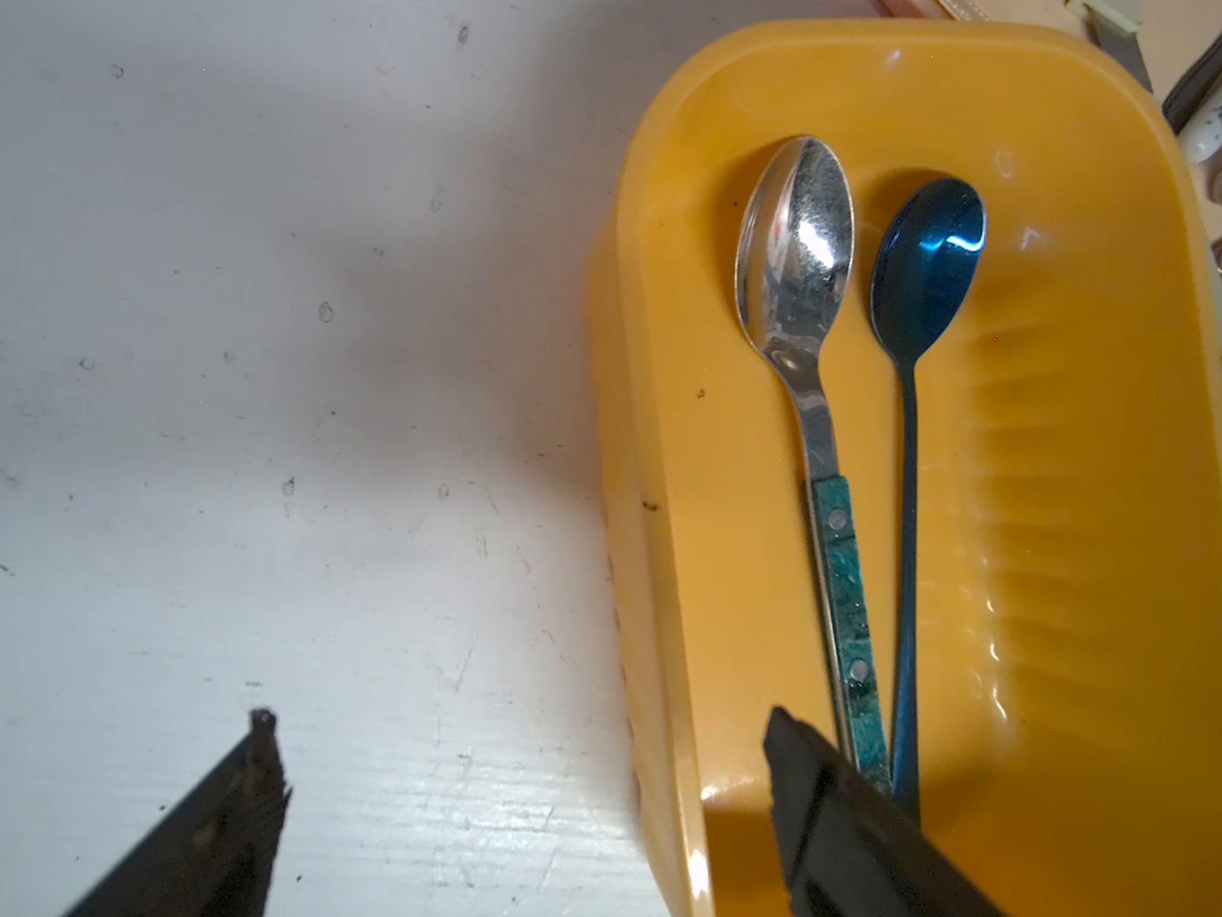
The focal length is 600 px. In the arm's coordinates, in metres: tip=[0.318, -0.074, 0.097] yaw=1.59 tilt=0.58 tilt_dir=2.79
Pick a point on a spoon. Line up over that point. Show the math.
Spoon: at (933, 240)
Spot straight below the gripper: (458, 608)
Offset right in the image ~ 0.150 m
Offset up in the image ~ 0.107 m
Image right, in the arm's axes = (cos(yaw), sin(yaw)) = (cos(1.59), sin(1.59)) = (-0.019, 1.000)
Image up, in the arm's axes = (-sin(yaw), cos(yaw)) = (-1.000, -0.019)
Move = offset right * image right + offset up * image up = 0.150 * (-0.019, 1.000) + 0.107 * (-1.000, -0.019) = (-0.110, 0.148) m
Goal = tip + move = (0.318, -0.074) + (-0.110, 0.148) = (0.208, 0.074) m
Length of the move = sqrt((-0.110)**2 + 0.148**2) = 0.184 m
Lined up before moving (within 0.02 m)? 0.184 >= 0.02, so no
